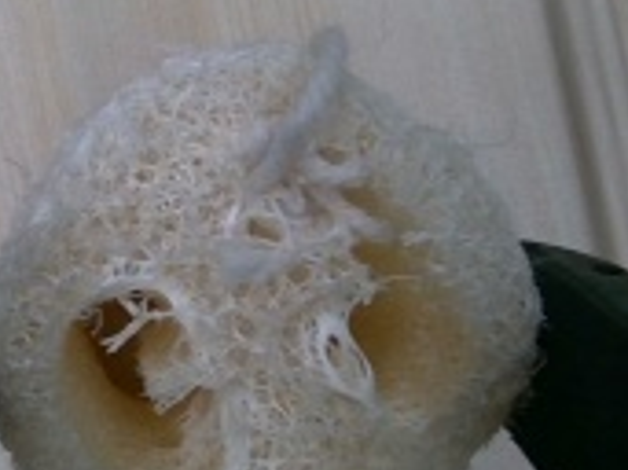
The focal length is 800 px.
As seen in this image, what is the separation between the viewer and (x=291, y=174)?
7.4 centimetres

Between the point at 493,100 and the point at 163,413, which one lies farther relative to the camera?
the point at 493,100

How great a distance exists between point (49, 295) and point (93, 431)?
1.4cm

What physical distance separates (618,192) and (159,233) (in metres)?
0.134

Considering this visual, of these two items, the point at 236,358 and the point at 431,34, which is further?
the point at 431,34

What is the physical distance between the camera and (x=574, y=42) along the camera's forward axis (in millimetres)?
180

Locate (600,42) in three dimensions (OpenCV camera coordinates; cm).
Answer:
(5.8, -4.0, 18.1)

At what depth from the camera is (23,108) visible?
15.8 centimetres

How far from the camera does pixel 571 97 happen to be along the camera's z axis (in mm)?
179

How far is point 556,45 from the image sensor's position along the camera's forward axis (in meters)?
0.179

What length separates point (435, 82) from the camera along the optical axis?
0.174m

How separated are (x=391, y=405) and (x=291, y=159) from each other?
0.026 metres

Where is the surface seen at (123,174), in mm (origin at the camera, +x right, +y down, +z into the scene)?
(-17, -5, 71)

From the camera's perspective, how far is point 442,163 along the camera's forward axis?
3.14 inches

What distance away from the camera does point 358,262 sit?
0.077 m

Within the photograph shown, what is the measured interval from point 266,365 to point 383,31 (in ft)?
0.371

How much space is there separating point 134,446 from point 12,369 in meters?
0.014

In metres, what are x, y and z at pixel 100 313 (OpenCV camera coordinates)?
(-0.020, 0.007, 0.073)

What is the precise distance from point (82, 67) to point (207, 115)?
0.325ft

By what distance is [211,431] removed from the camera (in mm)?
77
